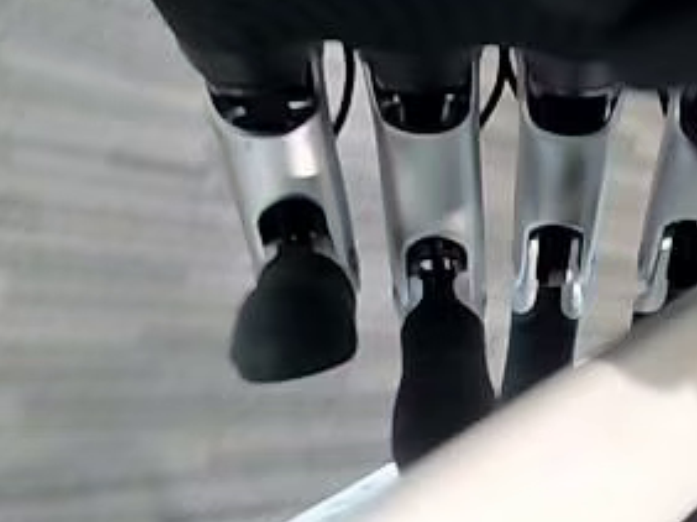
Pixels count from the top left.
Figure out whether the surface at (x=35, y=476) or the surface at (x=174, y=80) is nearer the camera. Answer: The surface at (x=35, y=476)
What distance separates the surface at (x=465, y=456) from the camera? Answer: 0.079 m
Where along the depth axis is the surface at (x=132, y=228), counting from the camera? Answer: 0.759 m
Work out how far the surface at (x=11, y=40) is from the camera's viewpoint. Answer: 0.766 m
Please compare the surface at (x=673, y=241) and the surface at (x=132, y=80) and say which is nearer to the camera. Answer: The surface at (x=673, y=241)
I want to know how far the surface at (x=35, y=476) is from the surface at (x=465, y=456). Answer: 0.643 m
Find the distance between the surface at (x=132, y=80) and the surface at (x=174, y=80). Answer: 0.040 m
